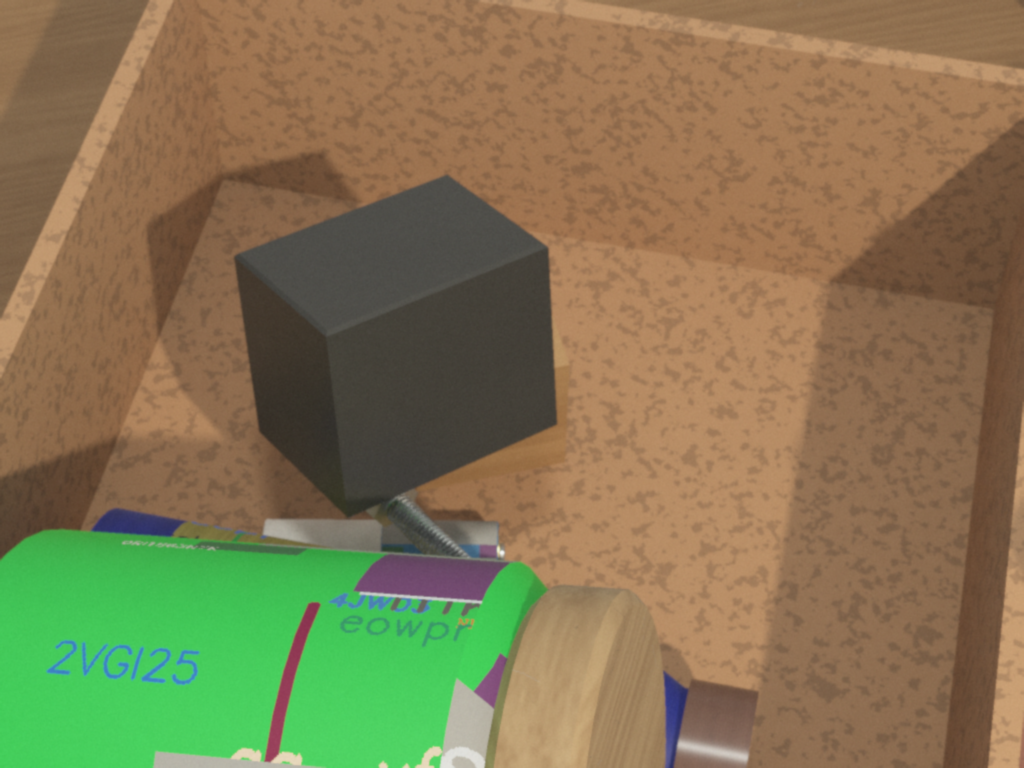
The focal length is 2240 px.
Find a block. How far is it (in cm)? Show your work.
Pixel: (399, 341)
Opposite edges: (255, 400), (550, 288)
Apparent span = sqrt((550 - 255)**2 + (400 - 288)**2) = 316 px
Real span ~ 6.2 cm
Distance from the camera = focal length * real span / apparent span = 2240 * 6.2 / 316 = 43.9 cm
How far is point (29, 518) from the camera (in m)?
0.455
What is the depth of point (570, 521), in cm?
49.3
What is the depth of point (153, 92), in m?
0.487
